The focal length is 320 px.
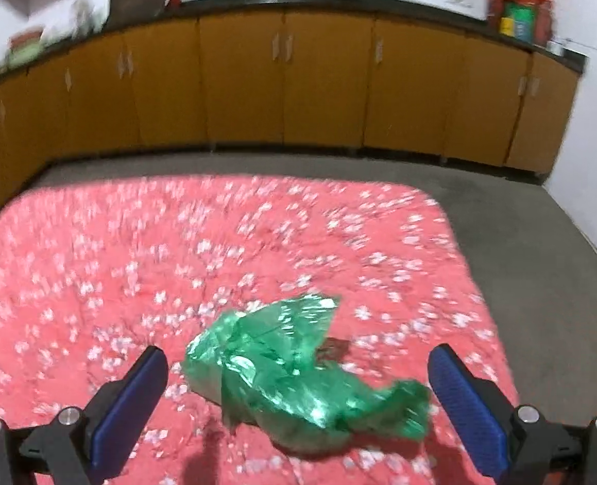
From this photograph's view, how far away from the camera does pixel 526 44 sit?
97.0cm

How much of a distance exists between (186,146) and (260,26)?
2.405 ft

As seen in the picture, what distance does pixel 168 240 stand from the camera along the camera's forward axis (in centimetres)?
24.1

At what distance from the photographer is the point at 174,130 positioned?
142.7 centimetres

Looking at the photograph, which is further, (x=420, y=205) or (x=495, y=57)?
(x=495, y=57)

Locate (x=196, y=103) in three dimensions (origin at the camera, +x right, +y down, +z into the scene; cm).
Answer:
(-47.8, -66.0, 133.8)

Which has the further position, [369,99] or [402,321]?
[369,99]

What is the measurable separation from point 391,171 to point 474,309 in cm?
131.5

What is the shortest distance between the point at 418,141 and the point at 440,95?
10.50 inches

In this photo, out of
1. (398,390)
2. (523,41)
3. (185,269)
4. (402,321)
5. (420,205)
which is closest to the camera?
(398,390)

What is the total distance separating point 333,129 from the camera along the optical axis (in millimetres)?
1407

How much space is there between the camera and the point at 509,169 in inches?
58.79

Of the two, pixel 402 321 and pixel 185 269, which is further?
pixel 185 269

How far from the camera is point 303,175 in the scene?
4.455 feet

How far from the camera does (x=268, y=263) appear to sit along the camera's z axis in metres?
0.223

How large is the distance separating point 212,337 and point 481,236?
3.921ft

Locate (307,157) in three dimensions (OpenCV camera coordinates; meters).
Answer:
(0.042, -0.410, 1.499)

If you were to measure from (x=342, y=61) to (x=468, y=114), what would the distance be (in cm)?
64.8

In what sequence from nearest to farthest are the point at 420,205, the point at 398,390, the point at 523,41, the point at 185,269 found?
1. the point at 398,390
2. the point at 185,269
3. the point at 420,205
4. the point at 523,41

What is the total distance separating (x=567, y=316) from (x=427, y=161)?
104.5 centimetres

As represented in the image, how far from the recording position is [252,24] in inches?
43.23

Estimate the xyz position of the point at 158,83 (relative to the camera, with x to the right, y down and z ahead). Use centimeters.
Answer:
(-66.2, -76.5, 126.2)

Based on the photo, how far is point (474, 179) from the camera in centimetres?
142.0
